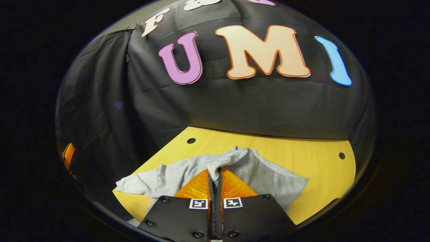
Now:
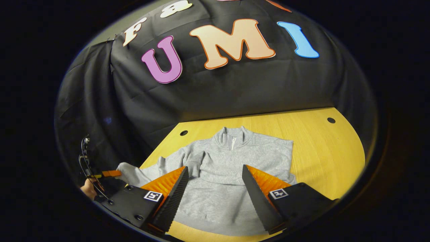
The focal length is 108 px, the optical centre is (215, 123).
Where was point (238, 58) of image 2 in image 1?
[267, 72]
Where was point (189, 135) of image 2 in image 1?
[197, 145]
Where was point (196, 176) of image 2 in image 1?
hidden
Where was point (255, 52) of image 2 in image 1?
[288, 67]
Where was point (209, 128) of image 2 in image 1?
[218, 142]
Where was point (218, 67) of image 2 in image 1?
[243, 78]
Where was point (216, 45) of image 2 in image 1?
[245, 51]
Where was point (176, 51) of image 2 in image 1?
[197, 50]
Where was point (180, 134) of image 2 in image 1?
[187, 141]
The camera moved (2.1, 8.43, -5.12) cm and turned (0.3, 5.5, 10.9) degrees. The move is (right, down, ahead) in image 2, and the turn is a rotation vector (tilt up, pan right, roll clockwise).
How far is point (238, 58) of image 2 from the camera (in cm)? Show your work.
Same point in image 1: (267, 72)
Lens distortion: too large to triangulate
Depth by eye ≈ 43.4 cm
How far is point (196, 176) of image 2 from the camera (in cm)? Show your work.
Same point in image 1: hidden, so can't triangulate
Depth by eye ≈ 34.4 cm
